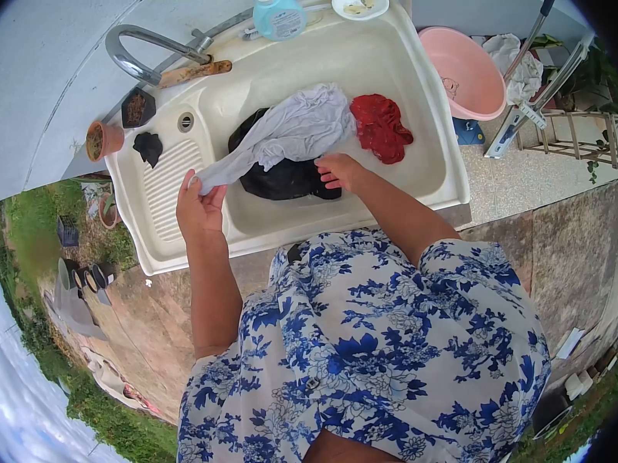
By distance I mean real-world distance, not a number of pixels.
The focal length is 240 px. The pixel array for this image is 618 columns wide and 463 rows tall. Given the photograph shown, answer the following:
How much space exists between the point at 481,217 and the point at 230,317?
1.462 m

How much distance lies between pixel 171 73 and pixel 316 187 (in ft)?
1.716

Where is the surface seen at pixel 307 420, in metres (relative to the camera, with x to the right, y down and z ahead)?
(0.002, 0.144, 0.139)

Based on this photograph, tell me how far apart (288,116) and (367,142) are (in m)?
0.225

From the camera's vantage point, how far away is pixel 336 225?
56.1 cm

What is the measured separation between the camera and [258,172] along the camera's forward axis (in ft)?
2.051

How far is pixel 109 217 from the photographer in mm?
1520

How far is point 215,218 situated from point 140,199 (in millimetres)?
560

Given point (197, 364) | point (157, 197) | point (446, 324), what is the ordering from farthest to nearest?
point (157, 197)
point (197, 364)
point (446, 324)

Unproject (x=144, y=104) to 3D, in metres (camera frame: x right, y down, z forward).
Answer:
(-0.438, -0.355, 0.467)

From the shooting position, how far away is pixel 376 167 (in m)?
0.642

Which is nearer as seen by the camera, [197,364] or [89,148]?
[197,364]

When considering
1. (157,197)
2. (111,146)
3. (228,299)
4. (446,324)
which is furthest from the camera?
(157,197)

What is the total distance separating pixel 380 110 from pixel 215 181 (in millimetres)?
458

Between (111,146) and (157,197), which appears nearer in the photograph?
(111,146)

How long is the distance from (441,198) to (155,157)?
2.770 ft

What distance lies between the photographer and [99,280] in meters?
1.947

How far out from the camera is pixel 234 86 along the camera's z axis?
22.81 inches

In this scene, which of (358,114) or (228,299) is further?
(358,114)

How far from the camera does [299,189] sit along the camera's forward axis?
0.635m

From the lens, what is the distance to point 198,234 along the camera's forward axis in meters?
0.335

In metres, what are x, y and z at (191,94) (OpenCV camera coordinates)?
(-0.329, -0.399, 0.540)

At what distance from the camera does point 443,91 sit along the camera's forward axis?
37.8cm
